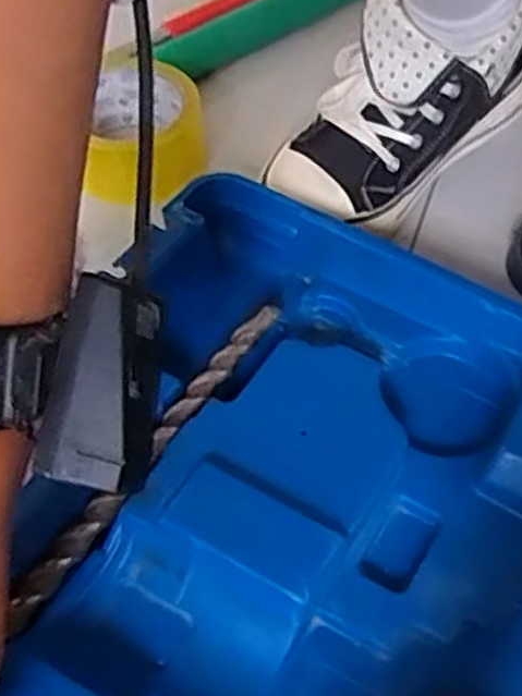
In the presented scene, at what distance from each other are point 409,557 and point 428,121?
27.3cm

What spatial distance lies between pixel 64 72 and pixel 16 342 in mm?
83

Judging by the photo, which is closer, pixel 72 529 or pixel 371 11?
pixel 72 529

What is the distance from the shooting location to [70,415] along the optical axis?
247 mm

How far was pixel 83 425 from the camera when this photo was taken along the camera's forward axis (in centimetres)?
24.7

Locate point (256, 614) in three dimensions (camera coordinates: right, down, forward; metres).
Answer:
(-0.003, 0.130, 0.341)

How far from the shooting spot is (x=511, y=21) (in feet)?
1.465

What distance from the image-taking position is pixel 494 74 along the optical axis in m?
0.461

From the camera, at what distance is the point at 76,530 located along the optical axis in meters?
0.364

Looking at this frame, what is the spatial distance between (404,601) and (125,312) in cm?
20.3

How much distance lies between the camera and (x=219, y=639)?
0.348 meters

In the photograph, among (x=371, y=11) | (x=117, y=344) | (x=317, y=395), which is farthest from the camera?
(x=371, y=11)

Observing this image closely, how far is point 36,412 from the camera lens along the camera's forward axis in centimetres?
25.3

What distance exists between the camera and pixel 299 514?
35.6 centimetres

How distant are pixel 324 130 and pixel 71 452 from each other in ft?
1.114

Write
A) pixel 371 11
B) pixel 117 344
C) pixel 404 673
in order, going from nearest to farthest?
pixel 117 344, pixel 404 673, pixel 371 11

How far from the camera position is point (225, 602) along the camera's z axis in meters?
0.349

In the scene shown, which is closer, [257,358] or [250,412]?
[250,412]

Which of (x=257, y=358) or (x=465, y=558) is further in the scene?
(x=257, y=358)

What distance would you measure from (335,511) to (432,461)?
0.070m

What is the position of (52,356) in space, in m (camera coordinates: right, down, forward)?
(-0.067, 0.005, 0.252)

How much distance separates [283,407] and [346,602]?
0.112 m

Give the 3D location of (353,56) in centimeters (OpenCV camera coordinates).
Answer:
(6.4, -18.8, 51.3)
